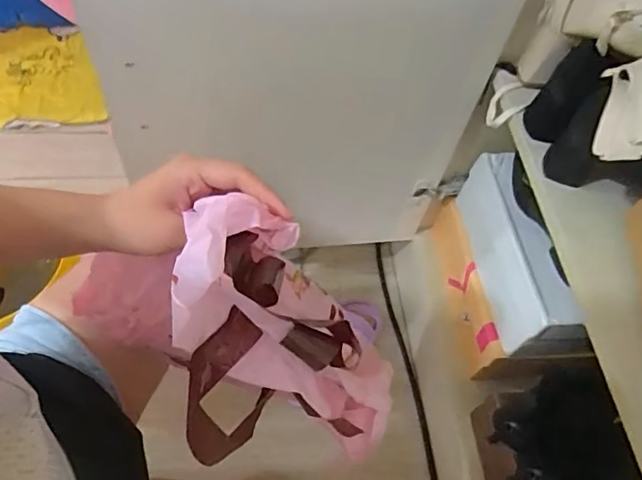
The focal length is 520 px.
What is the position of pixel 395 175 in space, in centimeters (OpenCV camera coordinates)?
(12.0, -10.4, 90.7)

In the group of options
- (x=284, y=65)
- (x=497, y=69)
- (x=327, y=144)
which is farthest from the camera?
(x=327, y=144)

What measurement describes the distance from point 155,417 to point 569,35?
80.4 cm

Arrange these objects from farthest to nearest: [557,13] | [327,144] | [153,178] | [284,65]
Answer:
[327,144]
[284,65]
[557,13]
[153,178]

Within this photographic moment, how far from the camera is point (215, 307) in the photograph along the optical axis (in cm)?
33.0

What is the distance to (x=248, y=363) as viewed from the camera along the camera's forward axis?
1.102 feet

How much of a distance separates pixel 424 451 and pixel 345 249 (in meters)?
0.432

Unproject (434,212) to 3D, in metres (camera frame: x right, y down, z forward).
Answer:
(0.212, -0.048, 1.040)

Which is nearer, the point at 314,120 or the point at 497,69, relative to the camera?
the point at 497,69

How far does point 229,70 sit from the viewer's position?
83.3cm

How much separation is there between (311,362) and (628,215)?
0.404 meters

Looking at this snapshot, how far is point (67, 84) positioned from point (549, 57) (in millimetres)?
1177

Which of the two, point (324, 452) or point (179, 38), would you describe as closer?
point (179, 38)

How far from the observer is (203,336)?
0.330m

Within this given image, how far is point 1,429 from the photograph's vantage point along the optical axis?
12.39 inches

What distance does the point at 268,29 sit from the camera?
77.8 centimetres

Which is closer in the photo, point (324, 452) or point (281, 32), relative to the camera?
point (281, 32)

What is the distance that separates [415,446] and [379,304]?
298mm

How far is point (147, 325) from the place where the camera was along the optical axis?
453 millimetres

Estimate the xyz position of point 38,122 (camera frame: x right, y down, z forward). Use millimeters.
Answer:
(-710, -294, 1253)

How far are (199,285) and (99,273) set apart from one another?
0.203m

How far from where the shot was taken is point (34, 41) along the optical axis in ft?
4.588

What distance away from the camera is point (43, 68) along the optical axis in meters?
1.371
